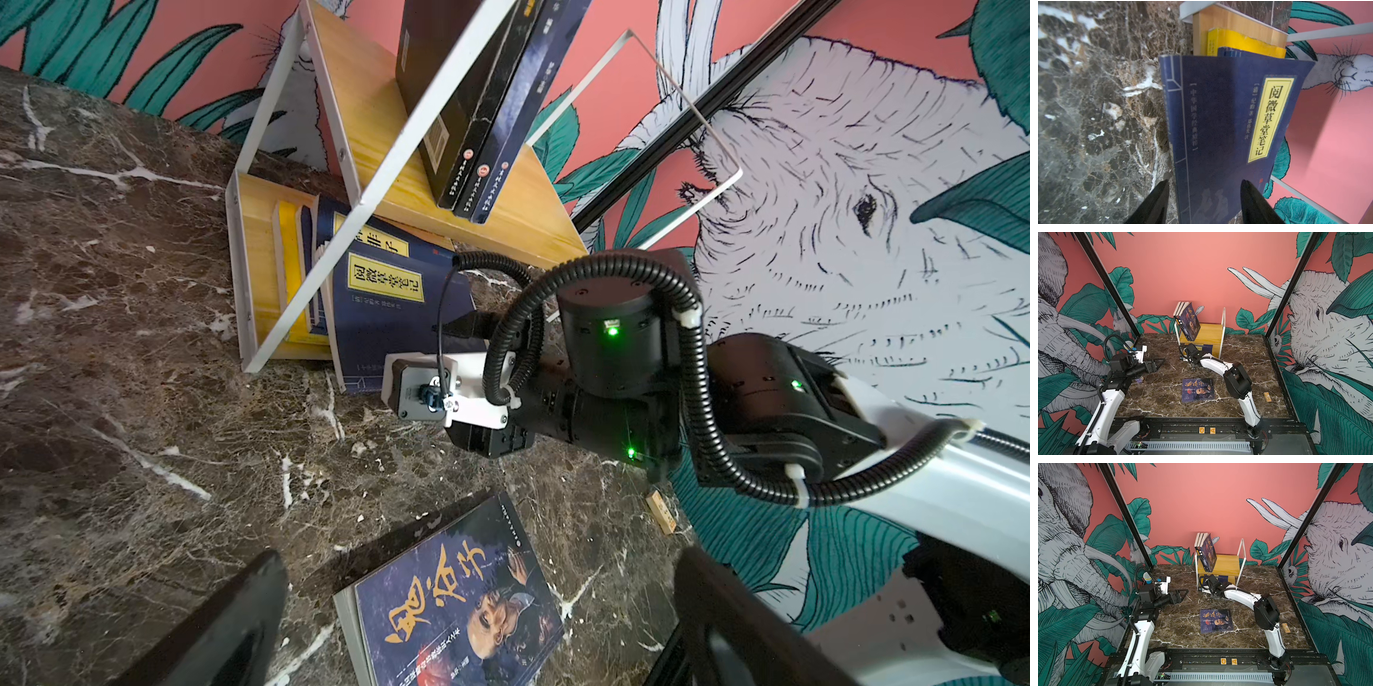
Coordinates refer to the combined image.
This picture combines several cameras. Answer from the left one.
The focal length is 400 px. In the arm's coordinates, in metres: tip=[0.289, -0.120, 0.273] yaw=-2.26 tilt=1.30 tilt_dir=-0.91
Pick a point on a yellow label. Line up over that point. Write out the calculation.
Yellow label: at (386, 279)
Going straight down, the gripper lands at: (209, 683)
Offset right in the image ≈ 0.022 m
Offset up in the image ≈ 0.291 m
Image right, in the arm's axes = (cos(yaw), sin(yaw)) = (cos(-2.26), sin(-2.26)) = (-0.636, -0.772)
Image up, in the arm's axes = (-sin(yaw), cos(yaw)) = (0.772, -0.636)
Move = offset right × image right + offset up × image up = 0.022 × (-0.636, -0.772) + 0.291 × (0.772, -0.636) = (0.211, -0.202) m
New position = tip + move = (0.289, -0.120) + (0.211, -0.202) = (0.500, -0.322) m
Length of the move = √(0.211² + (-0.202)²) = 0.292 m
Lined up before the move (within 0.02 m)? 0.292 ≥ 0.02, so no
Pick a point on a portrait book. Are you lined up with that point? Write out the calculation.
Portrait book: at (455, 619)
Going straight down, the gripper lands at: (209, 683)
Offset right in the image ≈ 0.172 m
Offset up in the image ≈ 0.047 m
Image right, in the arm's axes = (cos(yaw), sin(yaw)) = (cos(-2.26), sin(-2.26)) = (-0.636, -0.772)
Image up, in the arm's axes = (-sin(yaw), cos(yaw)) = (0.772, -0.636)
Move = offset right × image right + offset up × image up = 0.172 × (-0.636, -0.772) + 0.047 × (0.772, -0.636) = (-0.073, -0.163) m
New position = tip + move = (0.289, -0.120) + (-0.073, -0.163) = (0.216, -0.283) m
Length of the move = √((-0.073)² + (-0.163)²) = 0.179 m
Lined up (within 0.02 m)? 0.179 ≥ 0.02, so no
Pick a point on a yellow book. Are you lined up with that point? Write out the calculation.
Yellow book: at (289, 263)
Going straight down, the gripper lands at: (209, 683)
Offset right in the image ≈ -0.061 m, ignoring height (the point only appears right of the landing spot because of the viewpoint)
Offset up in the image ≈ 0.278 m
Image right, in the arm's axes = (cos(yaw), sin(yaw)) = (cos(-2.26), sin(-2.26)) = (-0.636, -0.772)
Image up, in the arm's axes = (-sin(yaw), cos(yaw)) = (0.772, -0.636)
Move = offset right × image right + offset up × image up = -0.061 × (-0.636, -0.772) + 0.278 × (0.772, -0.636) = (0.253, -0.130) m
New position = tip + move = (0.289, -0.120) + (0.253, -0.130) = (0.542, -0.250) m
Length of the move = √(0.253² + (-0.130)²) = 0.284 m
Lined up (within 0.02 m)? 0.284 ≥ 0.02, so no
